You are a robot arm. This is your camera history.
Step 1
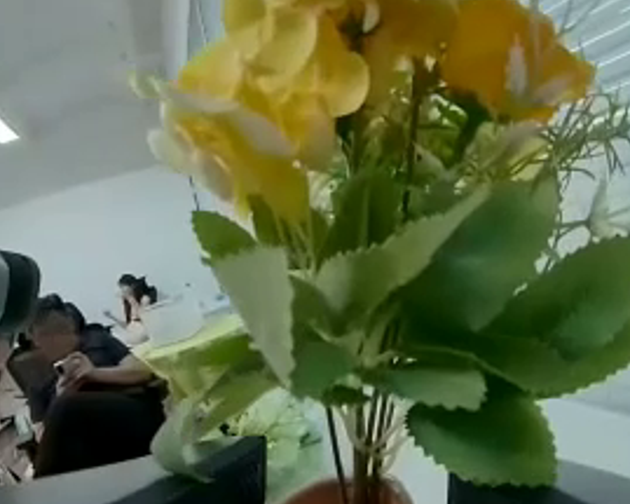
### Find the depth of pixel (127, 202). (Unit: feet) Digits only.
12.8

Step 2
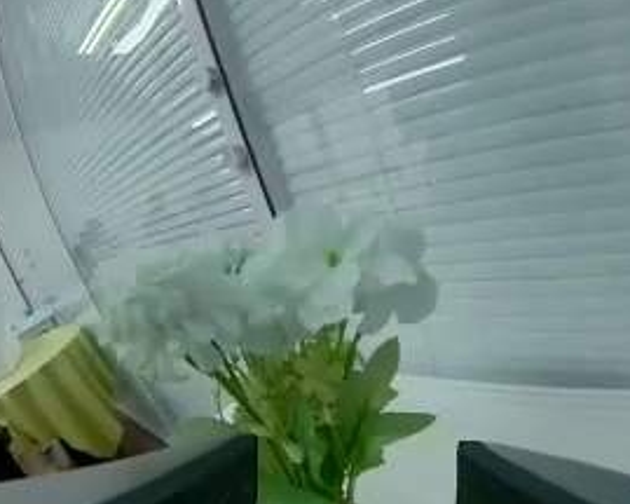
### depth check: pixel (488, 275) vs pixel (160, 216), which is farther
pixel (160, 216)

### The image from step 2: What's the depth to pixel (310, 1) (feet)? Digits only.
1.1

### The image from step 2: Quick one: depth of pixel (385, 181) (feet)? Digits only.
1.2

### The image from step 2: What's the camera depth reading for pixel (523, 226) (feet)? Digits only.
1.0

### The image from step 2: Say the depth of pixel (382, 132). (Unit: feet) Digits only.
1.2

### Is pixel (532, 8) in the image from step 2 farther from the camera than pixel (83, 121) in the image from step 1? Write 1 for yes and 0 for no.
0

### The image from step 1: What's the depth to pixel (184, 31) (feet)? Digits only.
6.7

